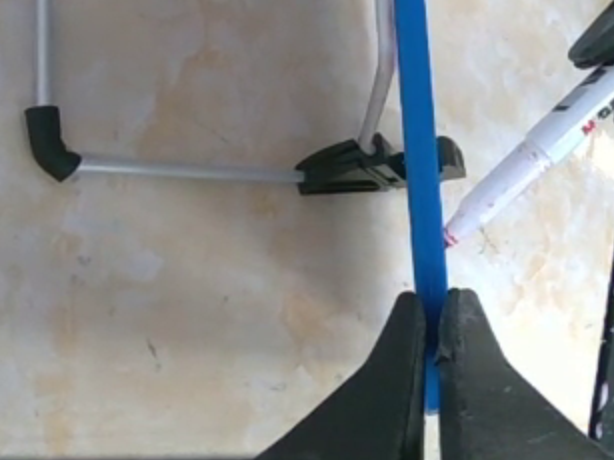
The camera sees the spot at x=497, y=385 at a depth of 0.100 m.
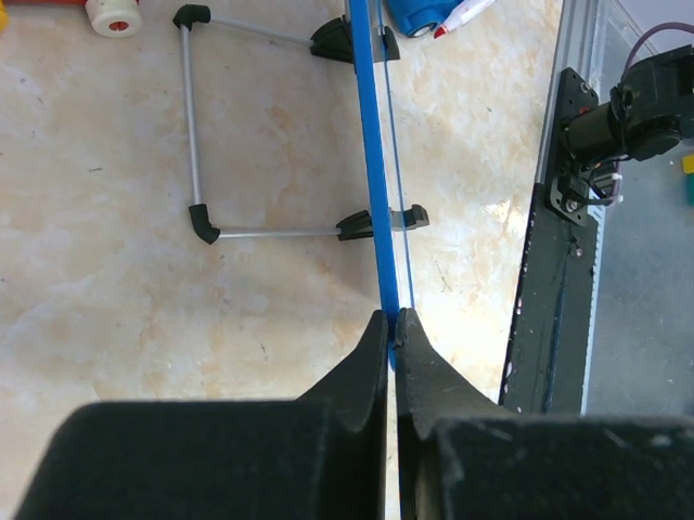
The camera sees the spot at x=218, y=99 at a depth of 0.325 m.
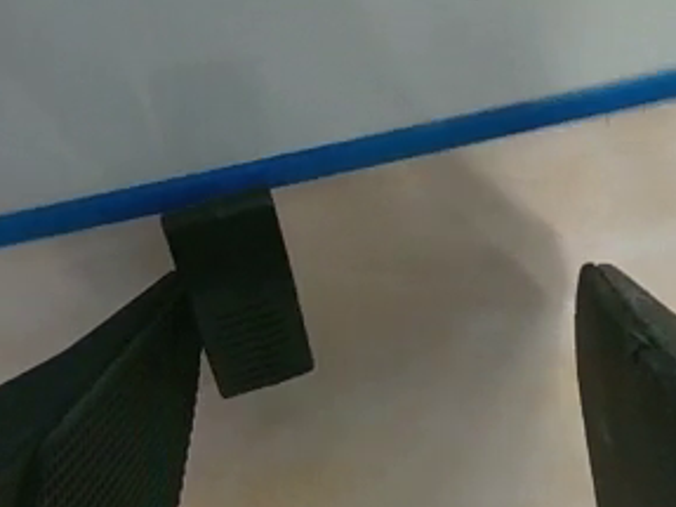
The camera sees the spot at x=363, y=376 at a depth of 0.162 m.
